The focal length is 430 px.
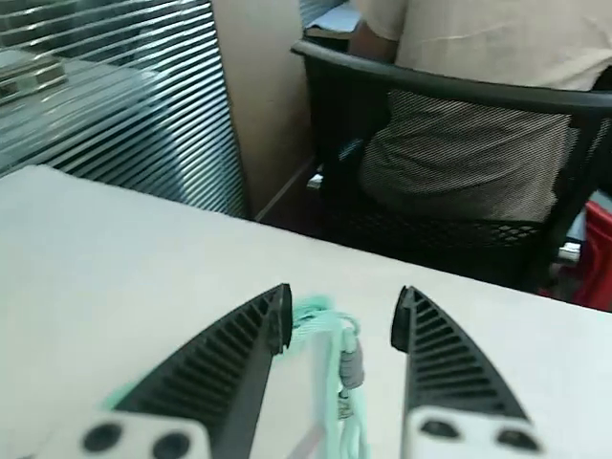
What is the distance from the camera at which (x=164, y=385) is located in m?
0.085

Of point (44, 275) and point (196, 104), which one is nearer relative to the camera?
point (44, 275)

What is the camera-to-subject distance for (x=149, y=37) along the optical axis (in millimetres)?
866

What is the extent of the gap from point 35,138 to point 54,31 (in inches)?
6.89

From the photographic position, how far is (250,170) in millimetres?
1353

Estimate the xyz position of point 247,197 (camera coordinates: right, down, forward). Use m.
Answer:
(-0.216, -0.104, 1.385)

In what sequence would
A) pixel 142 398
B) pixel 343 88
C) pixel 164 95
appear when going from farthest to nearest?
pixel 164 95 > pixel 343 88 > pixel 142 398

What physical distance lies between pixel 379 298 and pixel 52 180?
19.92 inches

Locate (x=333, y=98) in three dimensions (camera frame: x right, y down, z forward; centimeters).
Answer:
(3.1, -21.6, 71.2)

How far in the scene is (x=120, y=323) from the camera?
0.446 meters

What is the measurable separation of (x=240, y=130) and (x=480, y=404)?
1.220 metres

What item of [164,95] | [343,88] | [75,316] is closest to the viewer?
[75,316]

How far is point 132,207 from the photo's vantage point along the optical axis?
589 mm

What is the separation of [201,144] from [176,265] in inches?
26.11

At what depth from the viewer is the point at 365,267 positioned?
1.665 feet

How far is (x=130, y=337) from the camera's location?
433mm

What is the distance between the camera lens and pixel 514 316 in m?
0.456

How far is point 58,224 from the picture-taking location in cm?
56.0

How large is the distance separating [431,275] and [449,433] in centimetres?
43.8

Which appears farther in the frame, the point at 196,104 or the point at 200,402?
the point at 196,104

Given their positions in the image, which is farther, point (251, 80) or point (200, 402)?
point (251, 80)

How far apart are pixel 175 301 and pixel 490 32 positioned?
0.535 meters

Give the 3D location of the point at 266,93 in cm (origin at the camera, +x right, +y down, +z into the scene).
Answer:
(-14.4, -41.1, 129.7)
